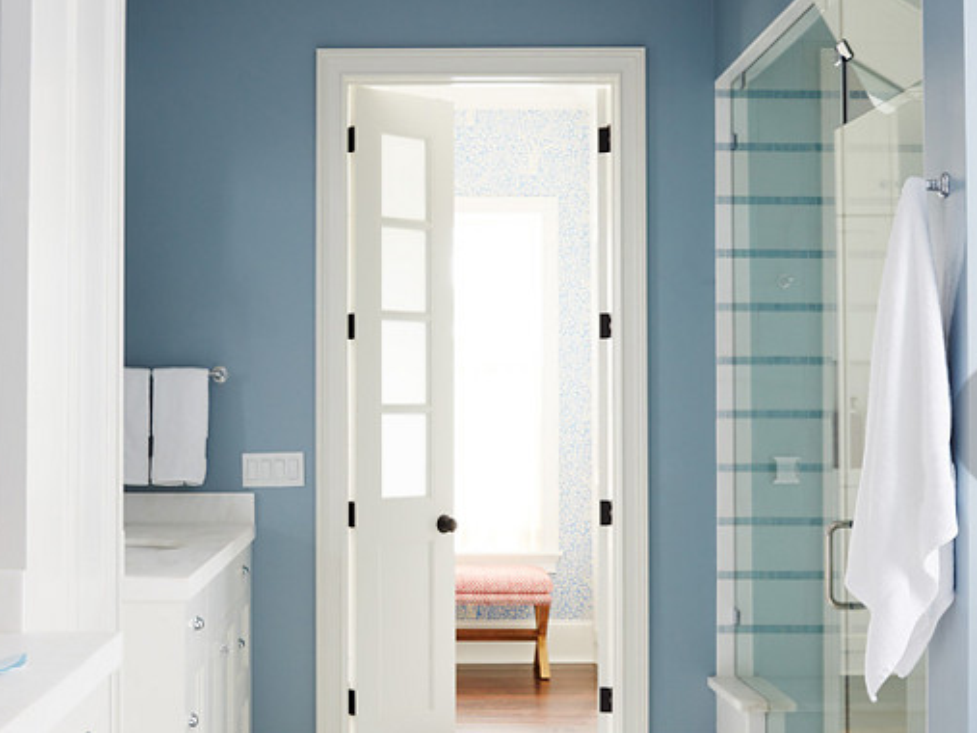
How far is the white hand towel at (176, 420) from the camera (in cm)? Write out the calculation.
Endpoints: (181, 367), (179, 487)
Real span ≈ 37.0 cm
Span in the image = √((181 - 179)² + (487 - 367)²) = 120 px
Focal length ≈ 1190 px
Depth = focal length · real span / span in the image = 1190 · 37.0 / 120 = 366.9 cm
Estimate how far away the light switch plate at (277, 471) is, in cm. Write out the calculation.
Endpoints: (241, 472), (305, 470)
Real span ≈ 20.4 cm
Span in the image = √((305 - 241)² + (472 - 470)²) = 64 px
Depth = focal length · real span / span in the image = 1190 · 20.4 / 64 = 379.3 cm
